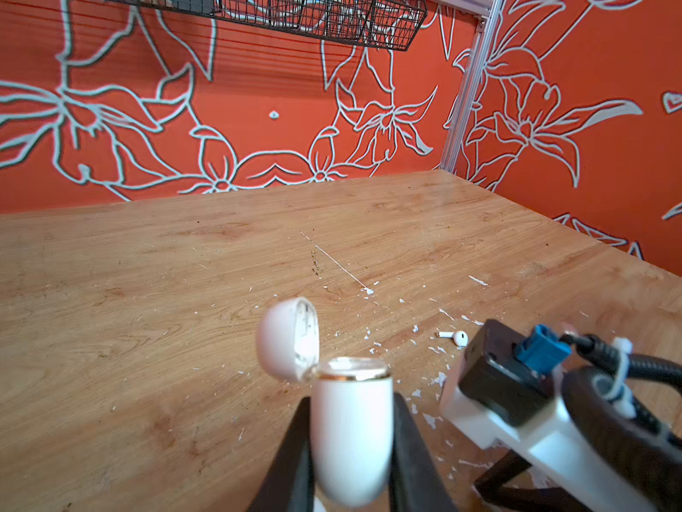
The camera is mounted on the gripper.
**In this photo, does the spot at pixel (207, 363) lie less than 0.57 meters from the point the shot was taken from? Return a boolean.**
True

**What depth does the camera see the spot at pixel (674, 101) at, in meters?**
Depth: 0.505 meters.

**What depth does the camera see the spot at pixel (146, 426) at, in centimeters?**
About 22.9 centimeters from the camera.

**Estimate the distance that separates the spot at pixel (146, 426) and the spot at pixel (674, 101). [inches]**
I get 35.7 inches.

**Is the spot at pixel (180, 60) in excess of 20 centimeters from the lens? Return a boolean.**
True

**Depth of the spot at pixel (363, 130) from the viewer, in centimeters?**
72.2 centimeters from the camera.

